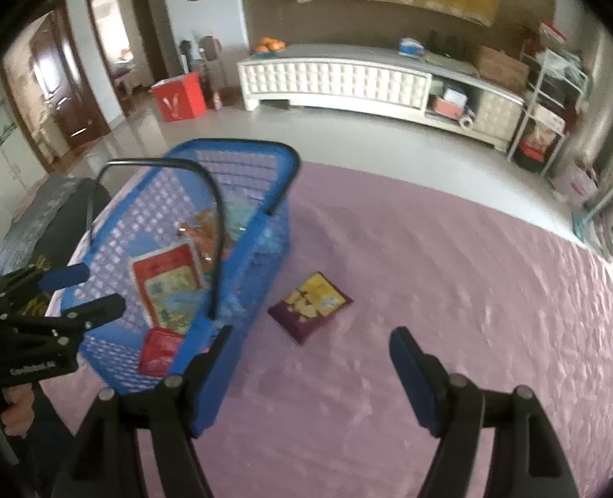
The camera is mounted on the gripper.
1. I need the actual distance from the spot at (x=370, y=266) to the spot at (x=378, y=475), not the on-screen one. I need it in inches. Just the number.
9.1
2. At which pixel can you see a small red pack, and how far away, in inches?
(x=159, y=350), 7.7 inches
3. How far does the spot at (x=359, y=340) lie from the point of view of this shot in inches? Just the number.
9.6
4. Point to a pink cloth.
(x=458, y=280)
